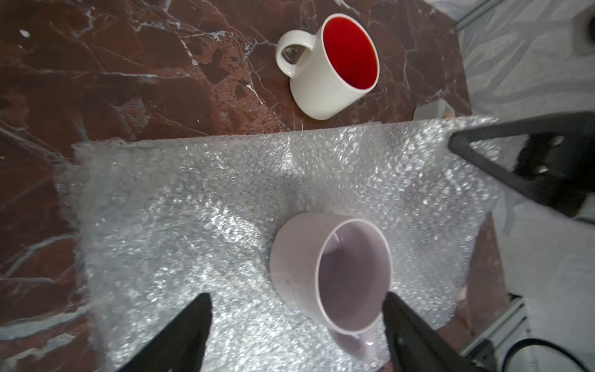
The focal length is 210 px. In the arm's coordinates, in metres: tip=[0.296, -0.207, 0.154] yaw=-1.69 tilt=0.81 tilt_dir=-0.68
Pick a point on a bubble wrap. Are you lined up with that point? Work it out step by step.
Bubble wrap: pixel (178, 210)
Where the gripper would land, going straight down: (229, 261)
Error right in the image ≈ -0.050 m
Error up in the image ≈ 0.048 m
Image right, in the arm's axes = (cos(yaw), sin(yaw)) = (cos(-1.69), sin(-1.69)) = (-0.119, -0.993)
Image up, in the arm's axes = (-sin(yaw), cos(yaw)) = (0.993, -0.119)
Move = error right × image right + error up × image up = -0.050 × (-0.119, -0.993) + 0.048 × (0.993, -0.119) = (0.054, 0.044) m
Goal = tip + move = (0.296, -0.207) + (0.054, 0.044) = (0.350, -0.163) m
Distance to move = √(0.054² + 0.044²) = 0.070 m
Lined up (within 0.02 m)? 0.070 ≥ 0.02, so no
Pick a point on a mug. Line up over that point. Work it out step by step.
Mug: pixel (333, 74)
Where the gripper would land, going straight down: (229, 261)
Error right in the image ≈ 0.078 m
Error up in the image ≈ 0.176 m
Image right, in the arm's axes = (cos(yaw), sin(yaw)) = (cos(-1.69), sin(-1.69)) = (-0.119, -0.993)
Image up, in the arm's axes = (-sin(yaw), cos(yaw)) = (0.993, -0.119)
Move = error right × image right + error up × image up = 0.078 × (-0.119, -0.993) + 0.176 × (0.993, -0.119) = (0.165, -0.098) m
Goal = tip + move = (0.296, -0.207) + (0.165, -0.098) = (0.461, -0.305) m
Distance to move = √(0.165² + (-0.098)²) = 0.192 m
Lined up already (within 0.02 m)? 0.192 ≥ 0.02, so no
